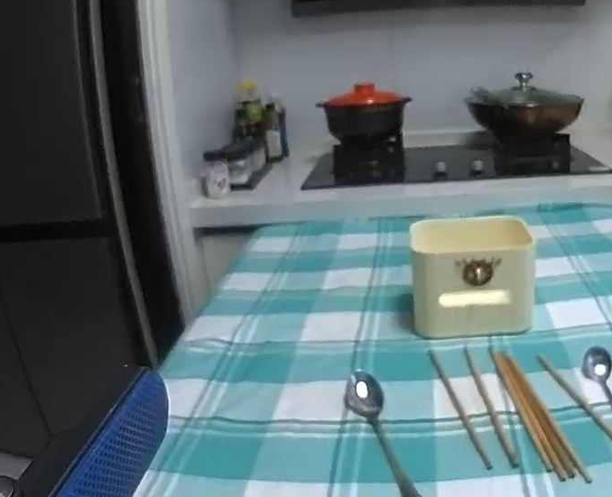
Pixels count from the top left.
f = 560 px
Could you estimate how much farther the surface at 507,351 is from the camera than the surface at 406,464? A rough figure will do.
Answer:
Around 0.16 meters.
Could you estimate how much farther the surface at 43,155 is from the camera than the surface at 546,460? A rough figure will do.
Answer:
Around 0.76 meters.
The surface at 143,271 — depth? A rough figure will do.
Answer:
Around 1.26 meters.
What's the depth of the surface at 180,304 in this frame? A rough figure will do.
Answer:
Around 1.27 meters.
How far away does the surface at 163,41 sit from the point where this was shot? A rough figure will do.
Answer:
Around 1.10 meters.
